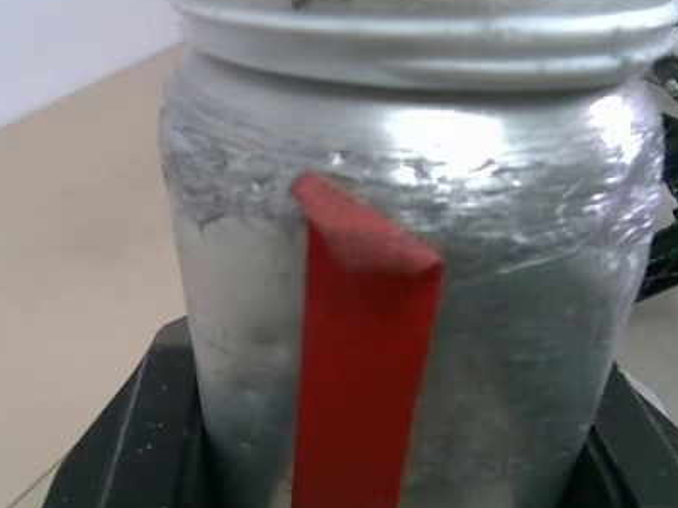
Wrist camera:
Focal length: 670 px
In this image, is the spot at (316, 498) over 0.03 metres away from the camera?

yes

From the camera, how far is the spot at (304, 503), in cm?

Roughly 5.9 centimetres.

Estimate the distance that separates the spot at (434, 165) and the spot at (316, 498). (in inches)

It comes to 1.2 inches.

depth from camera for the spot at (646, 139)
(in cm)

Somewhere near 6.1 centimetres.

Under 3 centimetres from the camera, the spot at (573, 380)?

no

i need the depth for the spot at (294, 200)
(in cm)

I'd estimate 5.5 centimetres.

